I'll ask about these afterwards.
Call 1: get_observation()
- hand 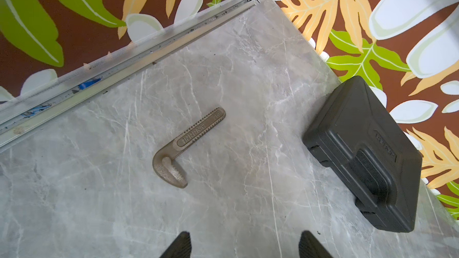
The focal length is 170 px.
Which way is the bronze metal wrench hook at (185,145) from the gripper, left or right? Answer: left
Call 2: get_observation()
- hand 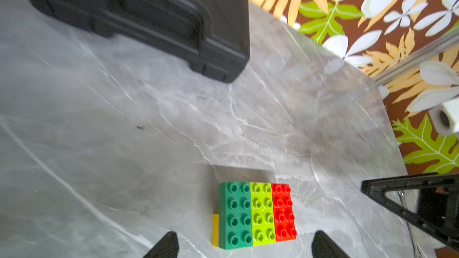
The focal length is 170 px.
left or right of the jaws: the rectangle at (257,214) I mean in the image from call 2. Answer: right
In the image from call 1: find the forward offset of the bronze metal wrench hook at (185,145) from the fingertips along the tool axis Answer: about 135mm
